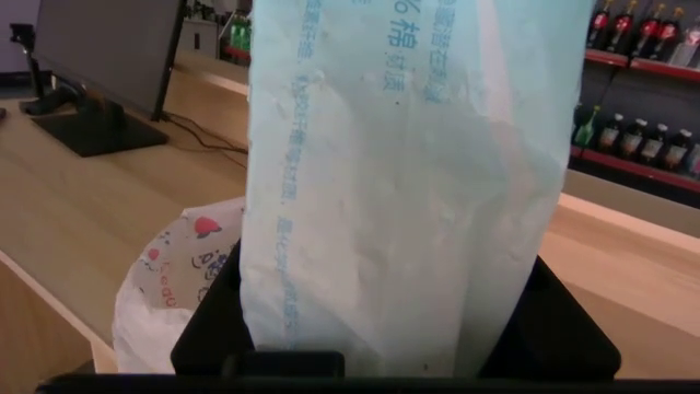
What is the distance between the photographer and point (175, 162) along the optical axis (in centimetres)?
71.0

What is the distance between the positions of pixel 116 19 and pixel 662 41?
79.03 inches

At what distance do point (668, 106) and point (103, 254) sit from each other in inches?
89.64

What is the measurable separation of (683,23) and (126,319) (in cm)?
219.8

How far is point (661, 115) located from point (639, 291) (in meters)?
1.703

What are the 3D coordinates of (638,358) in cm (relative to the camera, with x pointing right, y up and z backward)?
(37.2, -20.6, -46.5)

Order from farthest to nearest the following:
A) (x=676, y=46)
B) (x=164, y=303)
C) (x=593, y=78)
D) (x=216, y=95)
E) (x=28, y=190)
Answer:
(x=593, y=78)
(x=676, y=46)
(x=216, y=95)
(x=28, y=190)
(x=164, y=303)

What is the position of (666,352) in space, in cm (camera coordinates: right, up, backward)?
(42.1, -20.5, -48.0)

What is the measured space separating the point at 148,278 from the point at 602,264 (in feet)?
1.987

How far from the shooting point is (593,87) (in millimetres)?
1823

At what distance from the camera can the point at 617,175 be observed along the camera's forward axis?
1807mm

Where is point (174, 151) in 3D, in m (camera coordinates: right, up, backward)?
(-0.370, 0.099, -0.753)

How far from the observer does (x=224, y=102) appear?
0.821 metres

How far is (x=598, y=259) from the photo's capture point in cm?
54.4

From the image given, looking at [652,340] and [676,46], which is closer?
[652,340]

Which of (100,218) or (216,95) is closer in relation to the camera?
(100,218)

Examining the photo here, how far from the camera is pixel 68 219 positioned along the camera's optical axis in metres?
0.502

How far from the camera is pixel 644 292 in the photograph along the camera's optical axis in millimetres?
531

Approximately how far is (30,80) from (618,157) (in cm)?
238.5

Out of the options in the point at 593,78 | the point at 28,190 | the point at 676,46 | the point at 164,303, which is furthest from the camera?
the point at 593,78

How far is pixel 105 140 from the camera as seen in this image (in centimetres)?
72.5

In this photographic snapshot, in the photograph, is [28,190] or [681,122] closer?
[28,190]

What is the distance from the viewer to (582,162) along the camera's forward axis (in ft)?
6.097
